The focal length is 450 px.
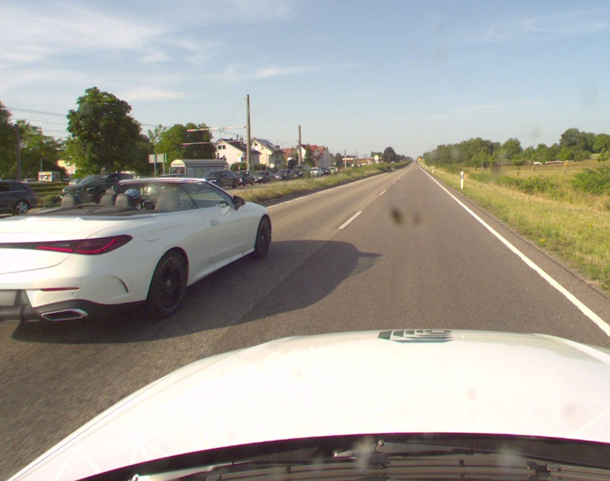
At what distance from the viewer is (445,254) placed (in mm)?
7736

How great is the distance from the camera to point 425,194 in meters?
23.5

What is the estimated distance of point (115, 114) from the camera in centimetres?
3194

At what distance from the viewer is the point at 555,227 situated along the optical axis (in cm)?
1016

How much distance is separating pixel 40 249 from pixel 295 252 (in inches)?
201

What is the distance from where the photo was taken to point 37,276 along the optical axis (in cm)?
370

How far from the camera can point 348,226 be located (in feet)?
39.1

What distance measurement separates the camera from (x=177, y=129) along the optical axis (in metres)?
69.7

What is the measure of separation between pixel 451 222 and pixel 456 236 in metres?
2.65

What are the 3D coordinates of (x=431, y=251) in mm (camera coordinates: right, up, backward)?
(2286, -226, -7937)

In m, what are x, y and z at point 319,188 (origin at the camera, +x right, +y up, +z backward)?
(1.05, 3.11, -28.01)

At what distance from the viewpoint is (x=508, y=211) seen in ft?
44.9

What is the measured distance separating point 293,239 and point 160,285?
17.6 ft

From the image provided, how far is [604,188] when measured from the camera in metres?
21.6

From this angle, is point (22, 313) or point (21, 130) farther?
point (21, 130)

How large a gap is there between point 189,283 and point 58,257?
74.2 inches

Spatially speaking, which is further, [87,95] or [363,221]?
[87,95]

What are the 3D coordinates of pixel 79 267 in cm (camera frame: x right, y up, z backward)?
(-163, -16, -398)

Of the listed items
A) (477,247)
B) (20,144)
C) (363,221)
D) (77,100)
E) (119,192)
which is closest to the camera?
(119,192)

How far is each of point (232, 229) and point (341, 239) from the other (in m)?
3.66

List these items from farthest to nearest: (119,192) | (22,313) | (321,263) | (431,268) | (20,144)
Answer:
(20,144) → (321,263) → (431,268) → (119,192) → (22,313)

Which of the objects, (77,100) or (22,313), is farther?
(77,100)

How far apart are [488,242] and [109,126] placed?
2837cm
